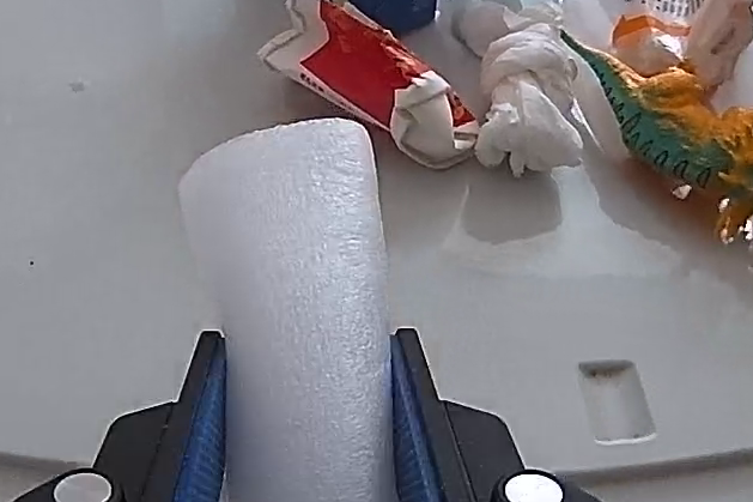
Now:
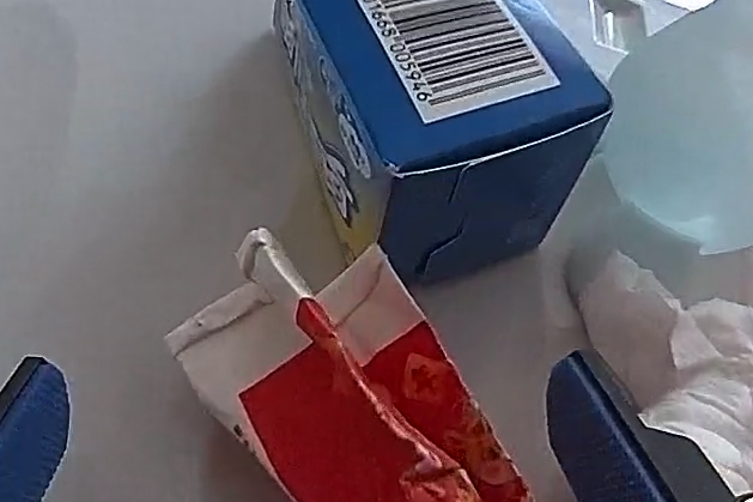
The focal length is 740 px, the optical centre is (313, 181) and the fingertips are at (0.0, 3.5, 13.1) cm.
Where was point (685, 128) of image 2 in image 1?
out of view
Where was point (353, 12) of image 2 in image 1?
out of view
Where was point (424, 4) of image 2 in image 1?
out of view
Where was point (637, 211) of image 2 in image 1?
out of view
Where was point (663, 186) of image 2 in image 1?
out of view
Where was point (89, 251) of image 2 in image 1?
[200, 54]
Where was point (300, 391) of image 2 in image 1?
[329, 51]
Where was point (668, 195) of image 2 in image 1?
out of view
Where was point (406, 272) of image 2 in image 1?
[366, 14]
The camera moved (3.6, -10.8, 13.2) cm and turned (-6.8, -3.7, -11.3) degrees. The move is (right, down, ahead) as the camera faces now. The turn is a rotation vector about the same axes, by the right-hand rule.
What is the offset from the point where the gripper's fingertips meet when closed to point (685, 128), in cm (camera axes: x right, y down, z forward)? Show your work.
In image 1: out of view, so can't triangulate
Estimated depth ≈ 15.3 cm
Right of the camera ≈ 8.5 cm
Down from the camera ≈ -1.2 cm
Offset = (right, down, depth) - fingertips = (8.5, -1.2, 15.3) - (0.0, 3.5, 13.1) = (8.5, -4.7, 2.2) cm
If I closed now, would that point be between the fingertips? no
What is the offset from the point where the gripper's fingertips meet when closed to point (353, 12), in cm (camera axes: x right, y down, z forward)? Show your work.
In image 1: out of view, so can't triangulate
Estimated depth ≈ 13.6 cm
Right of the camera = (x - centre x) · depth / focal length = (353 - 313) · 13.6 / 740 = 0.7 cm
Down from the camera = (y - centre y) · depth / focal length = (12 - 181) · 13.6 / 740 = -3.1 cm
Offset = (right, down, depth) - fingertips = (0.7, -3.1, 13.6) - (0.0, 3.5, 13.1) = (0.7, -6.6, 0.5) cm
If I closed now, would that point be between the fingertips? no
